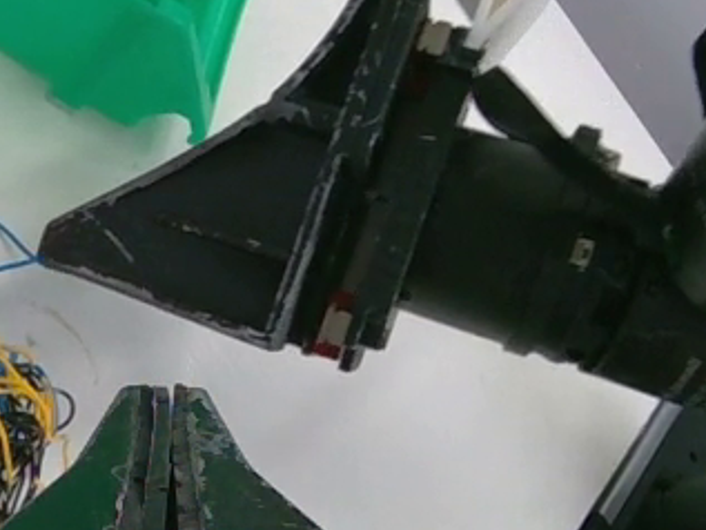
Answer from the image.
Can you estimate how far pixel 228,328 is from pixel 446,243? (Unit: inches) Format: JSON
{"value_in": 2.5}
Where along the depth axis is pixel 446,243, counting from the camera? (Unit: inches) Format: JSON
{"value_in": 10.7}
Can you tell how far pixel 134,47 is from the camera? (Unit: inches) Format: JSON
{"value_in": 14.5}
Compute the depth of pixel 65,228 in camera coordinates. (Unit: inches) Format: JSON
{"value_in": 10.7}
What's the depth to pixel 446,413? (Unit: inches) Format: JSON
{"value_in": 19.2}
